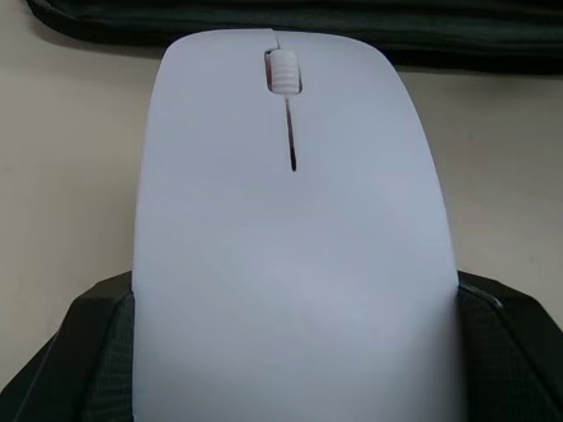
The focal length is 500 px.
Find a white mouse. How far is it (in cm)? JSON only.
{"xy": [298, 373], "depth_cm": 7.5}
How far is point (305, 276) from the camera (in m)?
0.080
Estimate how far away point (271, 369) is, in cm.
7.5
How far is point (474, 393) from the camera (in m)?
0.079
